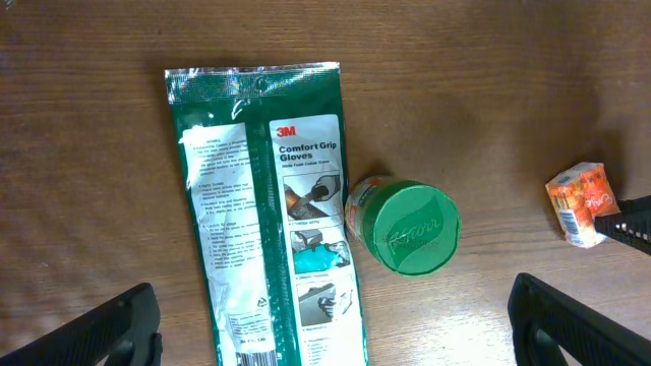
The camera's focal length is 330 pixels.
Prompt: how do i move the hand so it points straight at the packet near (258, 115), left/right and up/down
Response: Left by 5.5 cm, up by 0.3 cm

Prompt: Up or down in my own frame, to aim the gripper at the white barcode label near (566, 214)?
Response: Down

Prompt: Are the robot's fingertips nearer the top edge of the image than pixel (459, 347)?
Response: Yes

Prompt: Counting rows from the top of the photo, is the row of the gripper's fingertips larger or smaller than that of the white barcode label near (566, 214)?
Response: Larger

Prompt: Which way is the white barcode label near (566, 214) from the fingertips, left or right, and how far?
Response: Right by 24.1 cm

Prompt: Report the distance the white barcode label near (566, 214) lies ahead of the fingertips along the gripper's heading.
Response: Roughly 21.1 cm

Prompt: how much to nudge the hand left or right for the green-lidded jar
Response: Right by 5.3 cm

